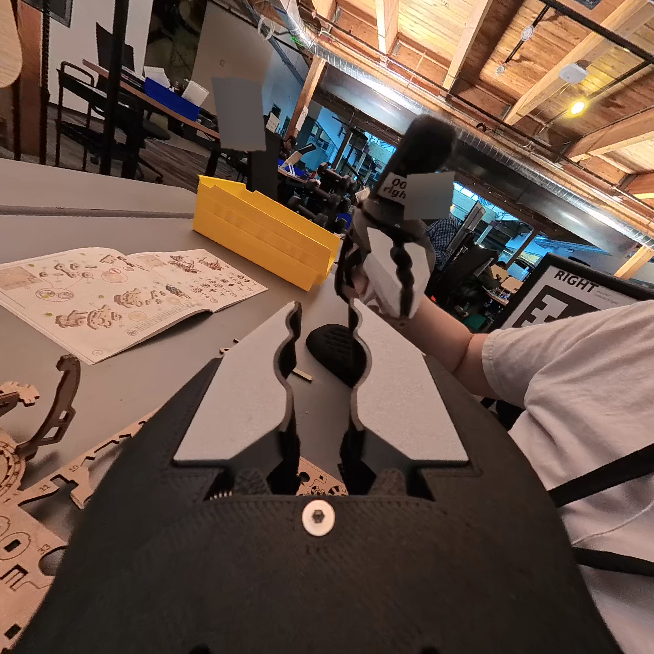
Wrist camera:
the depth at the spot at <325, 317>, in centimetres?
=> 51.6 centimetres
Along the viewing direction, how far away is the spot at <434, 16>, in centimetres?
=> 375.0 centimetres
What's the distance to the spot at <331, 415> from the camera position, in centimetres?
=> 30.4 centimetres
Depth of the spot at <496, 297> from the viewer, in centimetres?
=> 408.7 centimetres
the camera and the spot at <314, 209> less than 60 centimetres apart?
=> no
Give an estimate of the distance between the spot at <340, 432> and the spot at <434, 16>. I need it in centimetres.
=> 574.7 centimetres
